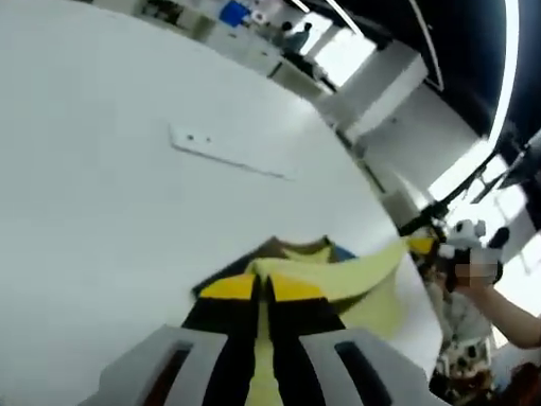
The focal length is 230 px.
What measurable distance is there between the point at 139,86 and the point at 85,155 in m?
0.179

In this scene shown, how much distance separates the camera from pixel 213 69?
51.3cm

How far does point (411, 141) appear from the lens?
3.746 metres

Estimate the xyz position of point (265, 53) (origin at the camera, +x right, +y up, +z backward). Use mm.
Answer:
(-34, 1465, -1870)

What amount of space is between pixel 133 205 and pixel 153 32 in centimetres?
58.7

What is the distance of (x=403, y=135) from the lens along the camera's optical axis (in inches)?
151.57

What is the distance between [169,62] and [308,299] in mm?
513

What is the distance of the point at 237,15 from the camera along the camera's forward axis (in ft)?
5.048

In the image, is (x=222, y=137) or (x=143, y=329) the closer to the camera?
(x=143, y=329)

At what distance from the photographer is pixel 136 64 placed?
302mm

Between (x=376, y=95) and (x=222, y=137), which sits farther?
(x=376, y=95)

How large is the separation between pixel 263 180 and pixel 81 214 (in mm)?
259

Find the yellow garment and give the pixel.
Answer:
[358, 276]

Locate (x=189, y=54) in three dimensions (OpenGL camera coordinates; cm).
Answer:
(-21.8, 39.7, -48.3)

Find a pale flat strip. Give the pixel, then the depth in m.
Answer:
(226, 154), 0.320 m

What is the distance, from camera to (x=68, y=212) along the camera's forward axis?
0.128 metres

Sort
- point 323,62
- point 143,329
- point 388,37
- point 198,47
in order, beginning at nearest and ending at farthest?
point 143,329 < point 198,47 < point 388,37 < point 323,62

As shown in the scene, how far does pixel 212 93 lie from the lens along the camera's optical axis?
416 millimetres

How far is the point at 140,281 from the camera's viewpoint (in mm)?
148
